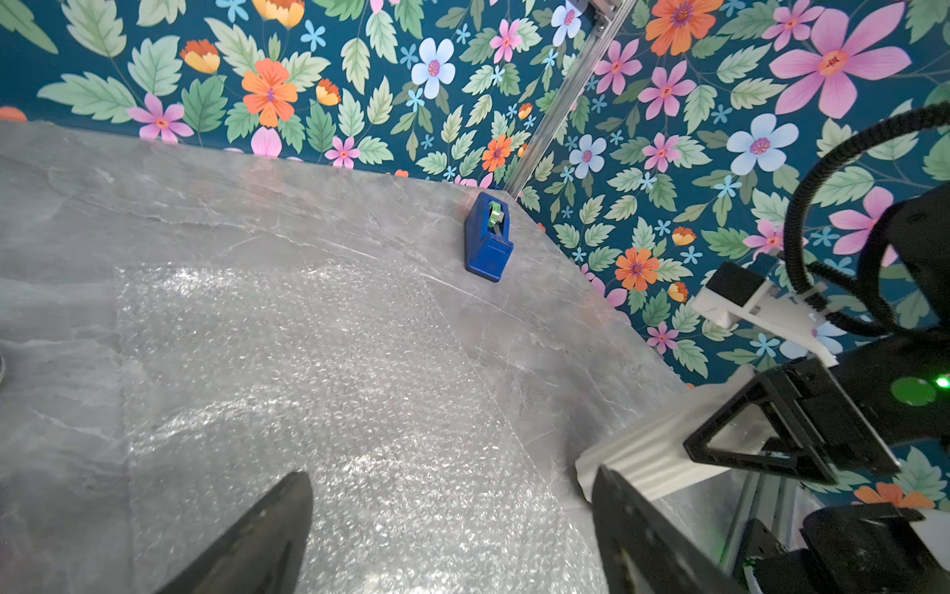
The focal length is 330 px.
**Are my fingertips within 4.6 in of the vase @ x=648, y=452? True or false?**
false

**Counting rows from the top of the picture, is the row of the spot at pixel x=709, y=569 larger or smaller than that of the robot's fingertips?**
larger

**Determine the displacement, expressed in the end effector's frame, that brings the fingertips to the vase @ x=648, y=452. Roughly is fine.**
0.16 m to the right / 0.15 m down / 0.13 m forward

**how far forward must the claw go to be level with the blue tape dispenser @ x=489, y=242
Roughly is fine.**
0.43 m

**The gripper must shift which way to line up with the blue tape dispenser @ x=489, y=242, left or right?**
right

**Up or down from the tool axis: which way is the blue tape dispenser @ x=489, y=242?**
down

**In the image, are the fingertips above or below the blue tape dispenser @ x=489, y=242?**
below

